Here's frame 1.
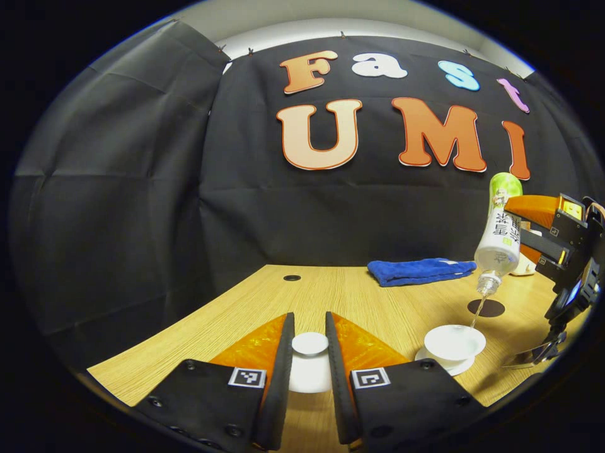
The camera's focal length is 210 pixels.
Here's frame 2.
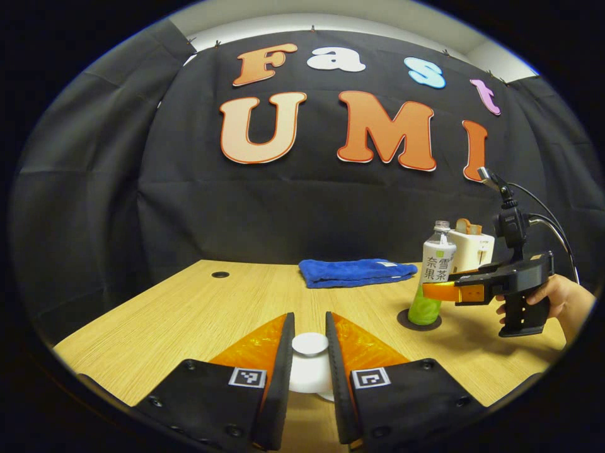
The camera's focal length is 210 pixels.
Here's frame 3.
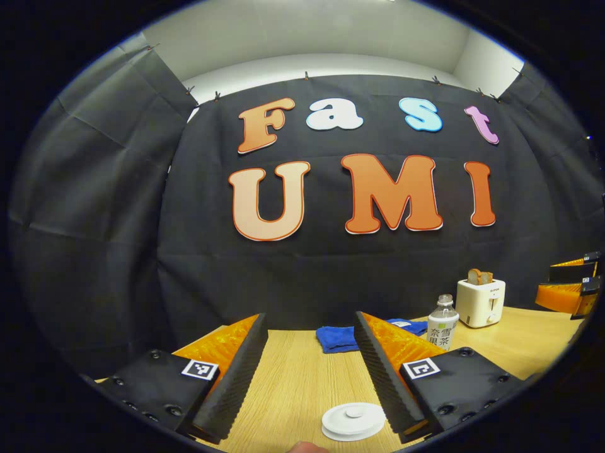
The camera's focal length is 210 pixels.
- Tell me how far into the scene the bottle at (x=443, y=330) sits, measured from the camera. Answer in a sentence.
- The depth at the bottle at (x=443, y=330) is 9.1 inches.
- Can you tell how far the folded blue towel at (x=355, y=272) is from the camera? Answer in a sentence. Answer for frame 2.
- From the lens, the folded blue towel at (x=355, y=272) is about 21.9 inches away.
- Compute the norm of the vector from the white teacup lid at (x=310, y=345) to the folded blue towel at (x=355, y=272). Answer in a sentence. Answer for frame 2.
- The Euclidean distance from the white teacup lid at (x=310, y=345) to the folded blue towel at (x=355, y=272) measures 19.1 inches.
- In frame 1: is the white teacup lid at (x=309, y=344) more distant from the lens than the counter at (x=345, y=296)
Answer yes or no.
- No.
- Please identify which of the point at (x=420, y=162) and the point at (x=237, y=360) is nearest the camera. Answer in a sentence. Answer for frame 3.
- From the camera's viewpoint, the closer of the point at (x=420, y=162) and the point at (x=237, y=360) is the point at (x=237, y=360).
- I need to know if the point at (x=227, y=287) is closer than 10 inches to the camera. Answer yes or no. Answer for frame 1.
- No.
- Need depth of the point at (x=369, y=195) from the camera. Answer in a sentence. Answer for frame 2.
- The depth of the point at (x=369, y=195) is 25.7 inches.
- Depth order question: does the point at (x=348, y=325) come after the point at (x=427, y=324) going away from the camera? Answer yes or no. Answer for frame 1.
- No.
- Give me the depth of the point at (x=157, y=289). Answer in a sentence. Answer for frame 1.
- The point at (x=157, y=289) has a depth from the camera of 17.1 inches.
